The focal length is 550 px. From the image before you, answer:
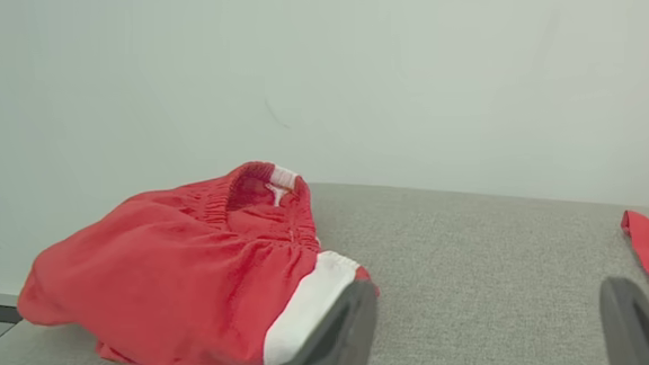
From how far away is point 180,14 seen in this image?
0.696 m

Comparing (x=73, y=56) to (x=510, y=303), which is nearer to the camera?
(x=510, y=303)

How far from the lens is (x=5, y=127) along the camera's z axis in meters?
0.822

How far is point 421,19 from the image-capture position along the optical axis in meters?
0.606

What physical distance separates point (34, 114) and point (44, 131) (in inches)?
0.85

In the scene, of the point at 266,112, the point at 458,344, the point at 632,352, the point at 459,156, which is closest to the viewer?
the point at 632,352

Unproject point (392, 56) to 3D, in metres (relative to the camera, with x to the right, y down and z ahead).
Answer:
(0.078, -0.137, 0.628)

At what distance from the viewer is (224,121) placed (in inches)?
28.29

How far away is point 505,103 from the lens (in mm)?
599

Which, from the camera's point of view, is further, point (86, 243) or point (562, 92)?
point (562, 92)

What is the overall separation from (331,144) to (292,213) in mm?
290

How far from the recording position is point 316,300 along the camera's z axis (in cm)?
26.8

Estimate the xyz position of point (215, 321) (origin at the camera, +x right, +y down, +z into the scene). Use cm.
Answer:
(-4.9, 6.5, 26.9)

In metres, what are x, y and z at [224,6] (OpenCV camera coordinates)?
(-0.098, -0.186, 0.676)

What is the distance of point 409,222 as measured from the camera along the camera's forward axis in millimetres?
418

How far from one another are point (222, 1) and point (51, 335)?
43.2 cm

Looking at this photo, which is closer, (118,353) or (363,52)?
(118,353)

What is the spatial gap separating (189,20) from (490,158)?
364 millimetres

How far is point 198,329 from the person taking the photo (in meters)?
0.269

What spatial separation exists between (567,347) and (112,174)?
2.189 ft

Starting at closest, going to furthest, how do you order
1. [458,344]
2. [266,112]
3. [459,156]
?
1. [458,344]
2. [459,156]
3. [266,112]

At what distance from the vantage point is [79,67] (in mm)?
758

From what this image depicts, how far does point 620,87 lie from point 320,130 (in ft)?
1.126
